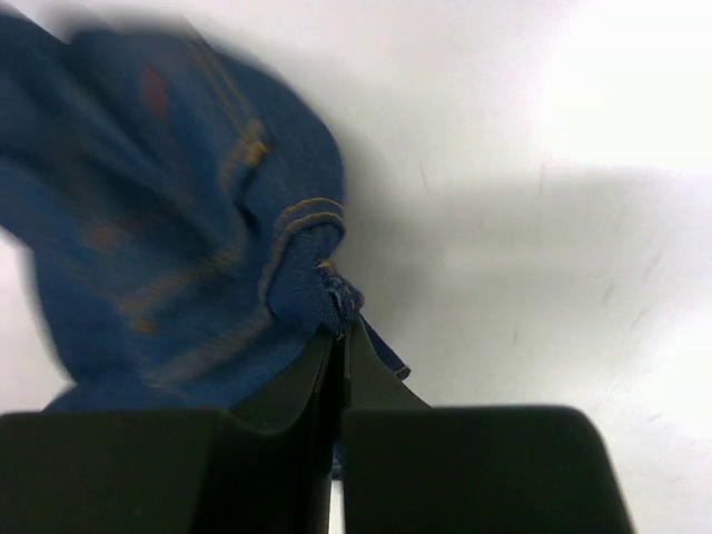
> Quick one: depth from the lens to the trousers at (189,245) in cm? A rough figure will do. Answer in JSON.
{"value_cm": 23}
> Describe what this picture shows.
A crumpled piece of dark blue denim with orange-yellow stitching lies on a pale surface, with the dark gripper fingers at the bottom of the view.
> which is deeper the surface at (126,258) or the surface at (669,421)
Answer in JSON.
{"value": "surface at (126,258)"}
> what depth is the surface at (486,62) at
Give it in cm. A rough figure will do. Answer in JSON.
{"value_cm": 20}
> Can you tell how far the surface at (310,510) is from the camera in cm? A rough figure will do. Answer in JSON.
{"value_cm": 7}
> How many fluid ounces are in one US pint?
There are 16 US fluid ounces in one US pint.
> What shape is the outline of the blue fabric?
Irregular and crumpled
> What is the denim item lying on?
The denim item is lying on a pale, whitish surface.
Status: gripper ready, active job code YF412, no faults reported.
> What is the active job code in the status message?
The active job code is YF412.
